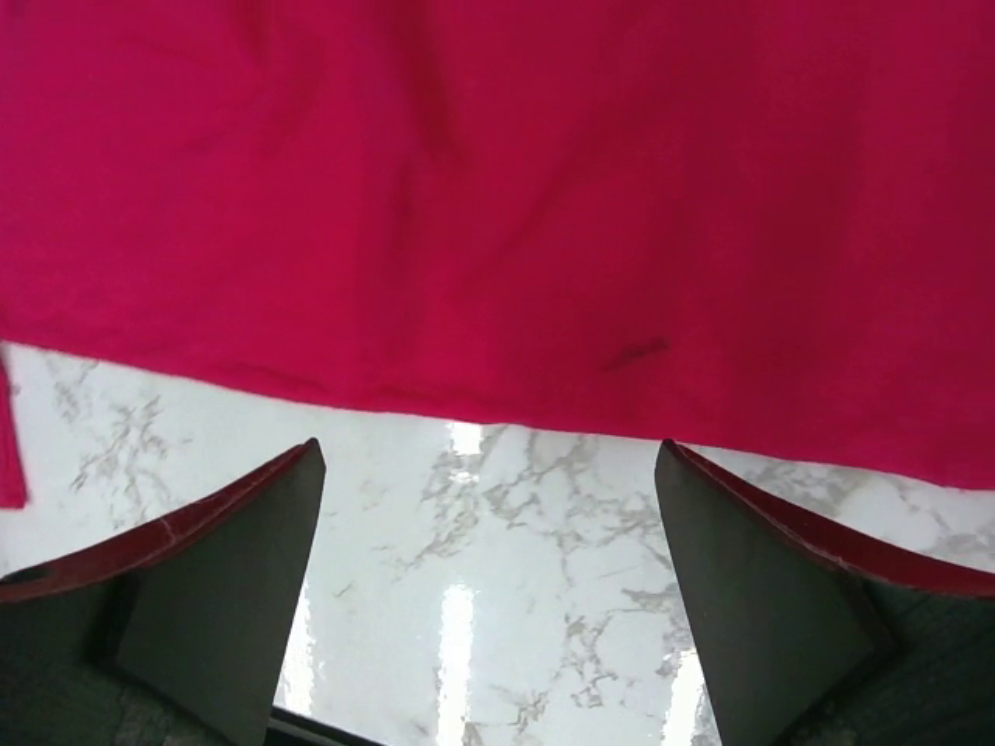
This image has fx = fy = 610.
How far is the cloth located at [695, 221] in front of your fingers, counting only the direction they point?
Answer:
6.7 cm
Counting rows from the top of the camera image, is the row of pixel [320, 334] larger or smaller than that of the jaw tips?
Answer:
Smaller
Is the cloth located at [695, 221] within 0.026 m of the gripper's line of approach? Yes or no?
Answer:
No
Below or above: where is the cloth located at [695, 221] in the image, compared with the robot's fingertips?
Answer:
Above
